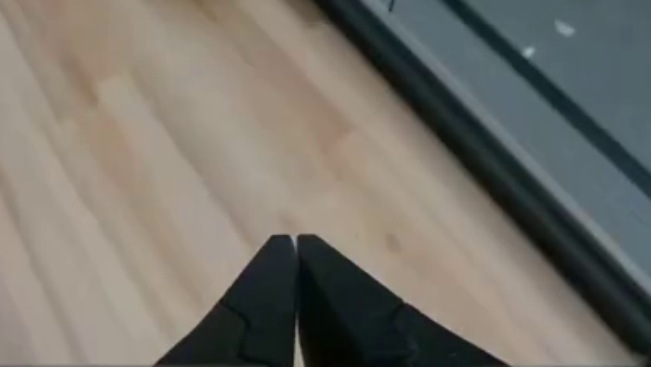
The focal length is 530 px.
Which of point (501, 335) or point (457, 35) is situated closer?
point (501, 335)

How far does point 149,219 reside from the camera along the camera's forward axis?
264mm

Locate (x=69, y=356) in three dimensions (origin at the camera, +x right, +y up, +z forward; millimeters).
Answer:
(-115, -78, 226)

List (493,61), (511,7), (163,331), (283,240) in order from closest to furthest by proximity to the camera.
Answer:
1. (283,240)
2. (163,331)
3. (493,61)
4. (511,7)

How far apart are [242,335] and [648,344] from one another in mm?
278

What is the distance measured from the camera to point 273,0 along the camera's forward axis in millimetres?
353

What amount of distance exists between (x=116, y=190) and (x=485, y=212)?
0.201 m

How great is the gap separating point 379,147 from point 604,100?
4.778 feet

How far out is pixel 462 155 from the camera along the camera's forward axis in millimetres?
315

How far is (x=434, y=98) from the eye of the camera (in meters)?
0.318

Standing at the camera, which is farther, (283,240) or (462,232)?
(462,232)

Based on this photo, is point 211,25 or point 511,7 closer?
point 211,25

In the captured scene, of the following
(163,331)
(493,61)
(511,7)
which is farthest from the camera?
(511,7)

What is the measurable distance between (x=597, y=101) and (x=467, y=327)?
1.470m

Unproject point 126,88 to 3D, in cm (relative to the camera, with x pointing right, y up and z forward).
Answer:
(-11.7, 5.6, 29.8)

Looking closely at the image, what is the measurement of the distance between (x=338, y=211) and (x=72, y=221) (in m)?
0.139

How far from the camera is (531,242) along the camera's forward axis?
30.5cm

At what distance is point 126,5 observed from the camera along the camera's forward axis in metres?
0.326

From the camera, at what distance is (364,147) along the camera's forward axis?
31.2 centimetres

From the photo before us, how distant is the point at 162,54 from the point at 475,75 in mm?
1314

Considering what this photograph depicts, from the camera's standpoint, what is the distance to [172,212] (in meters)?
0.268

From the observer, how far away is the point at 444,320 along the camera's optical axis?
27.4 centimetres

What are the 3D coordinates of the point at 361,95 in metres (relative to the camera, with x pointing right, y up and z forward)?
(0.021, 0.054, 0.330)
